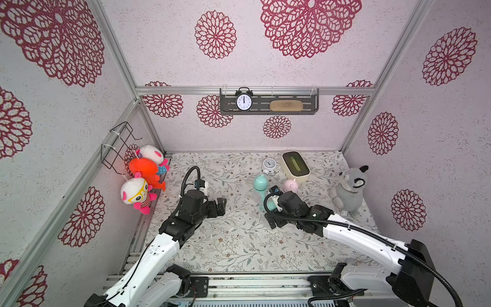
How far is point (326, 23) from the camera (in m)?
0.754
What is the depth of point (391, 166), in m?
0.881
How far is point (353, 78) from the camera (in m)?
0.923
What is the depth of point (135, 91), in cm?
93.2
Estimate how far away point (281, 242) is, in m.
0.872
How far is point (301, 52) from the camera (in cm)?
83.2
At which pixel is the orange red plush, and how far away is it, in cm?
(147, 169), 92.4 cm
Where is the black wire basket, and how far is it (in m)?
(114, 152), 0.770 m
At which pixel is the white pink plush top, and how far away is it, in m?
(146, 151), 0.957 m
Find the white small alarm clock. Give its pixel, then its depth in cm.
(269, 164), 112.8 cm
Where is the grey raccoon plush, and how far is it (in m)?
(351, 190), 0.875 m
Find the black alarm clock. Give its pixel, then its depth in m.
(243, 96), 0.911 m
